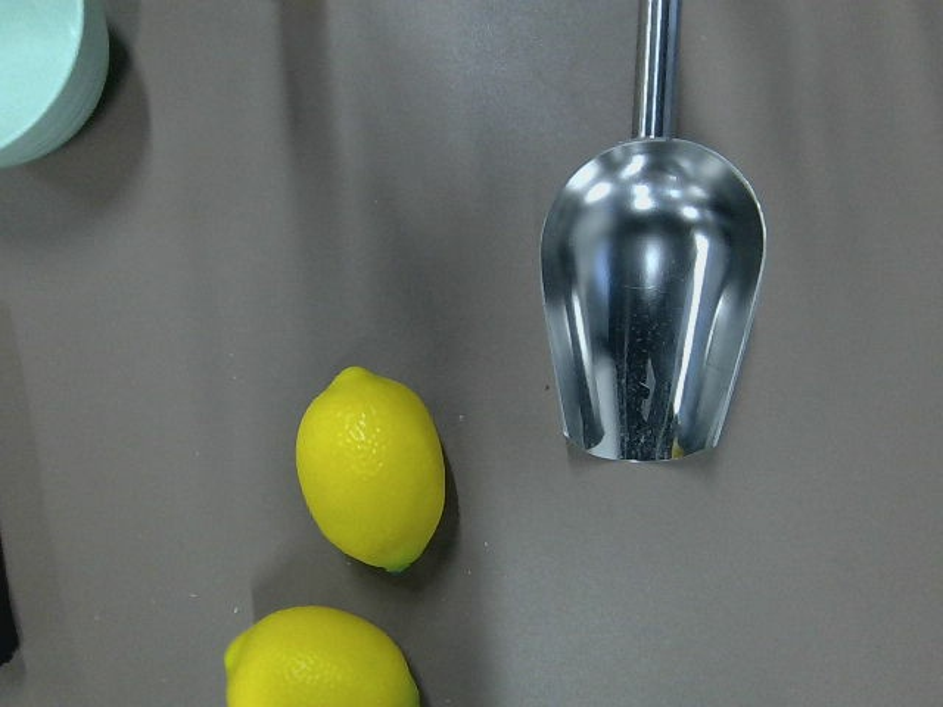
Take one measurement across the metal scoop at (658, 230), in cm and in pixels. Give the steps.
Actual size ≈ 9.4 cm
Endpoints: (544, 230), (763, 230)
Size in the image = 763 - 544 = 219 px
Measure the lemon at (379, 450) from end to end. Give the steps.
Actual size ≈ 7.5 cm
Endpoints: (334, 542), (410, 389)
Size in the image = √((410 - 334)² + (542 - 389)²) = 171 px
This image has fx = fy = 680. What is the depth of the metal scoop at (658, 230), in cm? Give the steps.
Distance = focal length × actual size / size in the image = 680 × 9.4 / 219 = 29.2 cm
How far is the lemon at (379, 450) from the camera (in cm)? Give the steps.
Distance = focal length × actual size / size in the image = 680 × 7.5 / 171 = 29.8 cm
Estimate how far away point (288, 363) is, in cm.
35.6
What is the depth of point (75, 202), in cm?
37.3
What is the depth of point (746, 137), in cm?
33.6
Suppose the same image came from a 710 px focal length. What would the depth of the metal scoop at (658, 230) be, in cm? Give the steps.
Distance = focal length × actual size / size in the image = 710 × 9.4 / 219 = 30.5 cm
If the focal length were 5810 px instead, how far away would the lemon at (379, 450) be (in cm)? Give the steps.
Distance = focal length × actual size / size in the image = 5810 × 7.5 / 171 = 254.8 cm
